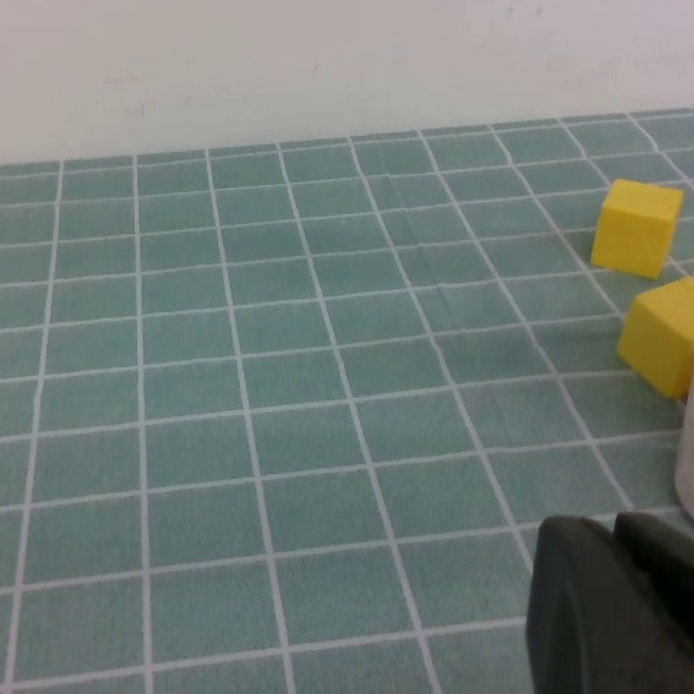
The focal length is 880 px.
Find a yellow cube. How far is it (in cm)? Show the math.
Pixel: (638, 216)
Opposite edges: (626, 270), (647, 183)
Size in the image = sqrt((647 - 626)^2 + (270 - 183)^2) = 89 px
Physical size ≈ 5.2 cm
Depth = focal length * physical size / size in the image = 880 * 5.2 / 89 = 51.4 cm
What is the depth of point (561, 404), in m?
0.424
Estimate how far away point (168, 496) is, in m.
0.389
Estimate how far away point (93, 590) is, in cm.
35.2
